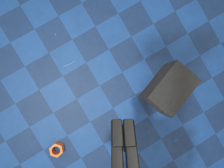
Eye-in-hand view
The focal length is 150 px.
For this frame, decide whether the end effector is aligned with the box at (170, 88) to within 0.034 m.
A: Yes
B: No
B: No
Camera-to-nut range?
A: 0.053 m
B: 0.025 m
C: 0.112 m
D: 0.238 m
D: 0.238 m
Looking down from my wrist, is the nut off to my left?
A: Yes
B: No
A: Yes
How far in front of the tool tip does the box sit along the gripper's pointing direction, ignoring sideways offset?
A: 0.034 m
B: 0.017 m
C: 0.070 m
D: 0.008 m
C: 0.070 m
